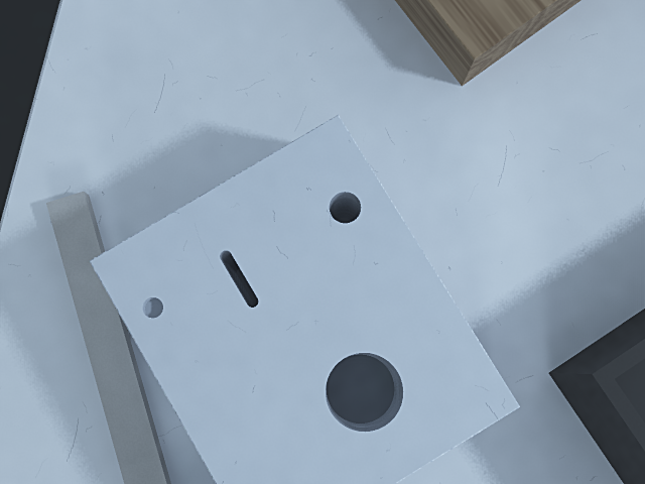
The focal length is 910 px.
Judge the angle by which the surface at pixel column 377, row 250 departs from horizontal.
0°
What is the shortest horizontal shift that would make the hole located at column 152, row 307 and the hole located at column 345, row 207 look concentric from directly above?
9.1cm
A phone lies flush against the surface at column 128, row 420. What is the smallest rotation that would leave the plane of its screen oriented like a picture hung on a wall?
90°
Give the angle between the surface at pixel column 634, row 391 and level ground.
0°
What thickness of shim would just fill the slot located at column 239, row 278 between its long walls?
0.5cm
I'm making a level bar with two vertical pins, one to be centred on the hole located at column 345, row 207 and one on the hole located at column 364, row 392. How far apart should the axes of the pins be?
7.7cm
